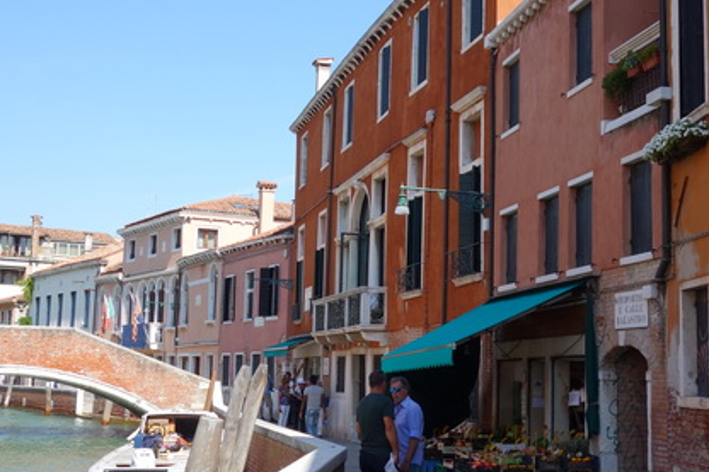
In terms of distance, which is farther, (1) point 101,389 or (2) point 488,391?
(1) point 101,389

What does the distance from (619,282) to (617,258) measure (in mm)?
271

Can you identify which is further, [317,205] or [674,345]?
[317,205]

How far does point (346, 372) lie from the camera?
82.7 ft

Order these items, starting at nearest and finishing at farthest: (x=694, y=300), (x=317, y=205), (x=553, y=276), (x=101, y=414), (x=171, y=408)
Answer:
(x=694, y=300)
(x=553, y=276)
(x=317, y=205)
(x=171, y=408)
(x=101, y=414)

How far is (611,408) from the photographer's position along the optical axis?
503 inches

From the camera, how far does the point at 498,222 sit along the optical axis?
16.4 m

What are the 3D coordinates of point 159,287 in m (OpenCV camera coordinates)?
(-7.81, 2.05, 46.70)

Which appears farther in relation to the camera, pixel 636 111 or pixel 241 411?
pixel 241 411

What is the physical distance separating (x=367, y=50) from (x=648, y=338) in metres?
14.5

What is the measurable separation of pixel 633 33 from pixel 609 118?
39.7 inches

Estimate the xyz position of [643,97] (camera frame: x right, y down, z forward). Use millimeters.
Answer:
(3172, -1516, 12445)

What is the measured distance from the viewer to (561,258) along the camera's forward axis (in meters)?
14.0

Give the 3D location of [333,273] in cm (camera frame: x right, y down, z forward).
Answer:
(-48, 87, 2667)

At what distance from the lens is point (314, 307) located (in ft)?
88.3

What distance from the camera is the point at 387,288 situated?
22367 millimetres

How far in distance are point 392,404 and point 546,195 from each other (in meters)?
5.29

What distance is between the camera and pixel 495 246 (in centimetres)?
1641

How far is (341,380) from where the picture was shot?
25833 mm

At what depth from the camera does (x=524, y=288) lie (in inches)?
595

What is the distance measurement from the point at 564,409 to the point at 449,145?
576cm

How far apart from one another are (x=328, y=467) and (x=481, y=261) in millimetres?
8510

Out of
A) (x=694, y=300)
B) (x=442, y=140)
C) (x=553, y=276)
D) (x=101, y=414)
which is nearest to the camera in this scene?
(x=694, y=300)
